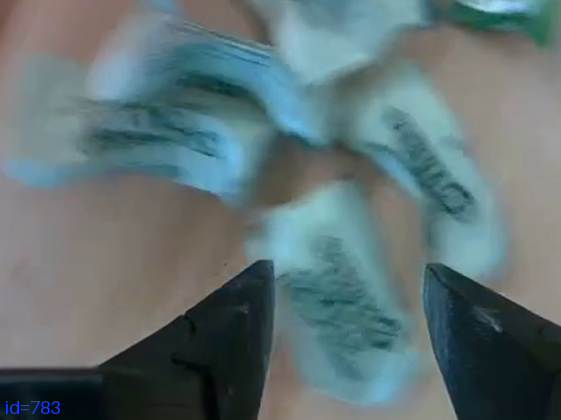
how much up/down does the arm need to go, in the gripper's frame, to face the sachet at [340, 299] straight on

Down: 0.2 in

